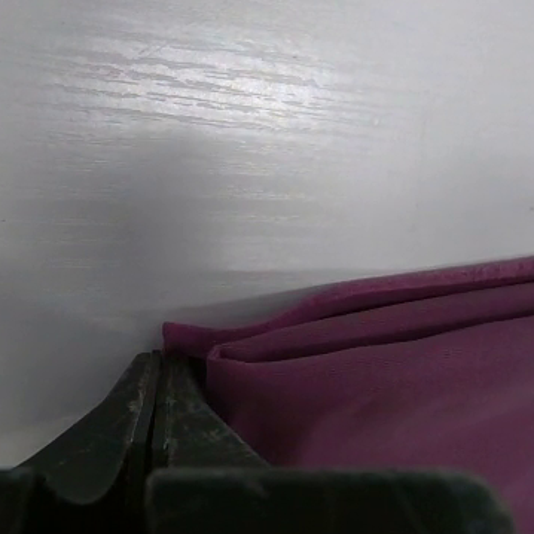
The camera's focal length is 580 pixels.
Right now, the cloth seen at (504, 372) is 13.8 cm from the gripper tips.
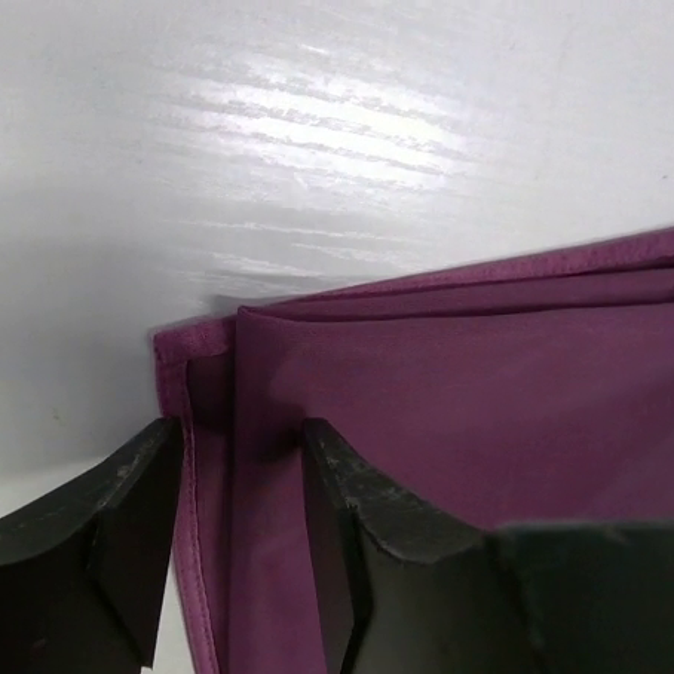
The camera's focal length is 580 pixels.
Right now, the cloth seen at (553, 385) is 10.7 cm from the gripper tips.
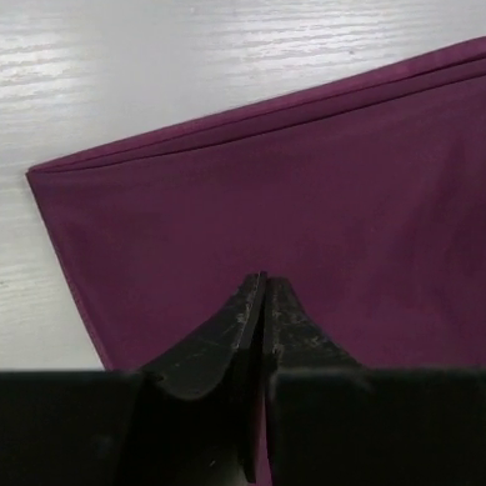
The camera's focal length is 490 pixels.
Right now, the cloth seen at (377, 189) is 12.4 cm from the gripper tips.
